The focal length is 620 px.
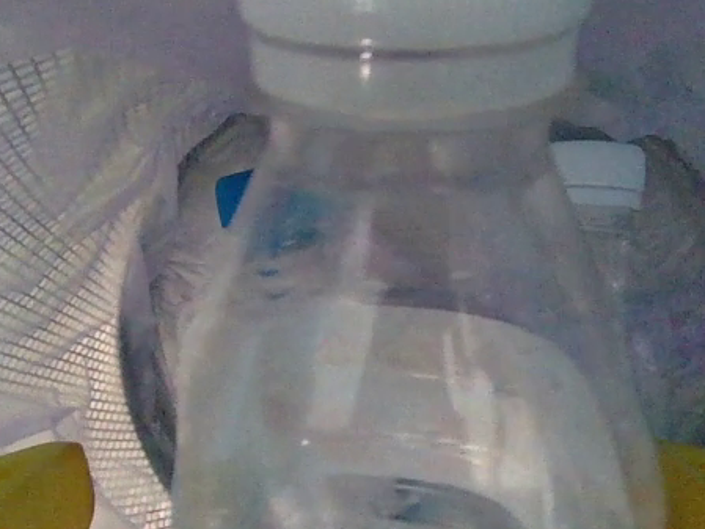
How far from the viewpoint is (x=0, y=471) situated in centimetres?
8.0

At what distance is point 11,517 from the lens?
7.4 centimetres

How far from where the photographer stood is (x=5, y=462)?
0.083 m

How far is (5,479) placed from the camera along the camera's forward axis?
0.254 ft

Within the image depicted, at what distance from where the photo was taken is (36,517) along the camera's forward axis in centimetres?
7.9
